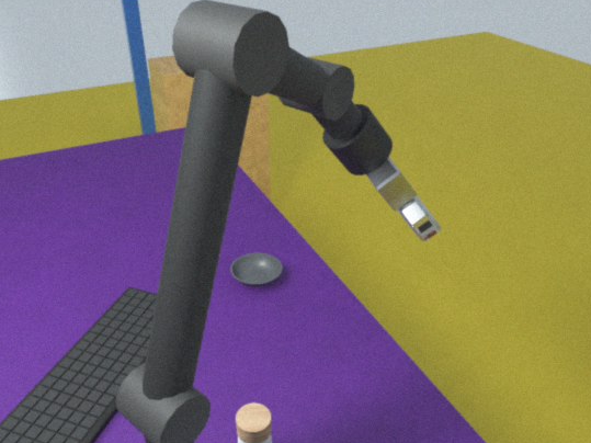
viewer distance to the bowl at (256, 269):
1.018m
the point at (202, 49) depth value:
0.420m
deeper of the keyboard at (59, 411) and the point at (365, 239):
the point at (365, 239)
3D dist the bowl at (256, 269) to the keyboard at (59, 411):
0.414m
the point at (94, 212) or the point at (349, 250) farther away:
the point at (349, 250)
camera depth of the point at (507, 337):
2.185m
the point at (411, 325)–the point at (365, 239) distance:
0.627m
